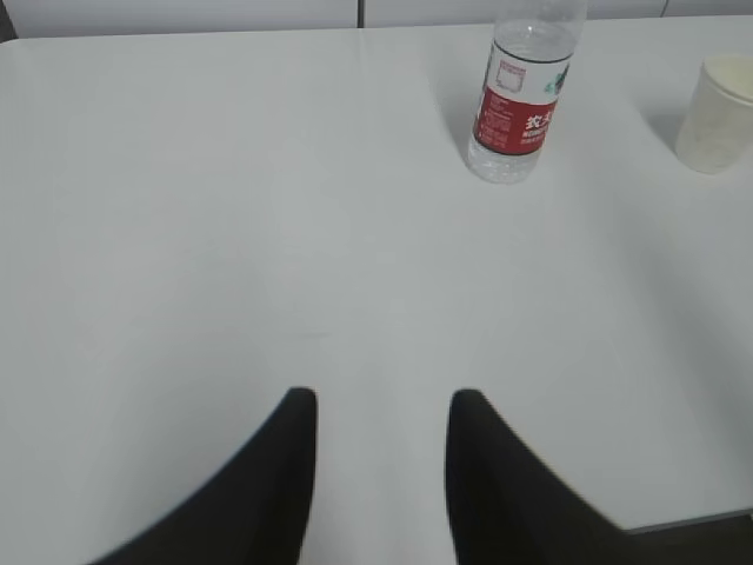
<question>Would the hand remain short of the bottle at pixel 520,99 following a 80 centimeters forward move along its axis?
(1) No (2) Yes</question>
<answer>1</answer>
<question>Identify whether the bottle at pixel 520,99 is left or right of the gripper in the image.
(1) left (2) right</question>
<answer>2</answer>
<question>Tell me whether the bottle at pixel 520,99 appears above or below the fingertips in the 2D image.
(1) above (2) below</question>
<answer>1</answer>
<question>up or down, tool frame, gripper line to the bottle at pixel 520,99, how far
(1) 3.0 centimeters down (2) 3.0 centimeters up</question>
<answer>2</answer>
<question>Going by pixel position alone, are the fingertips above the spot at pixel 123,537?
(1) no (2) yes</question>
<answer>2</answer>
